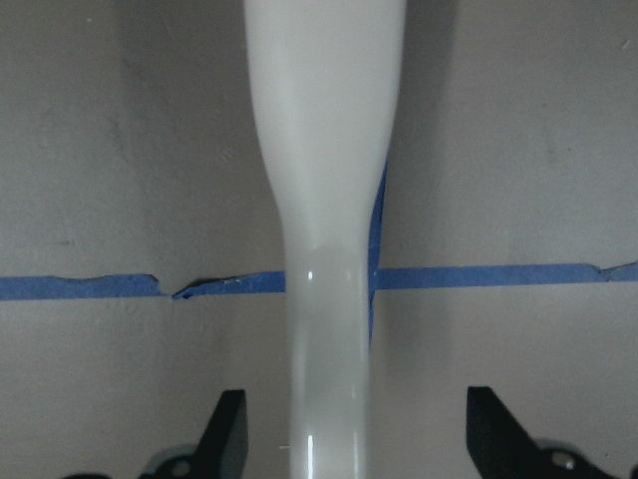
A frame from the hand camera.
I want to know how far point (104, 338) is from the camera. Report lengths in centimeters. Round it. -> 19 cm
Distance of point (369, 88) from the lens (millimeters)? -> 112 mm
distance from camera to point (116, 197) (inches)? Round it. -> 7 in
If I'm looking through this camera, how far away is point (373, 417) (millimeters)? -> 225 mm
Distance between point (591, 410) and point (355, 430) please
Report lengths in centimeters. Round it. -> 18 cm
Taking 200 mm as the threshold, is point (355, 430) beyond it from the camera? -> no
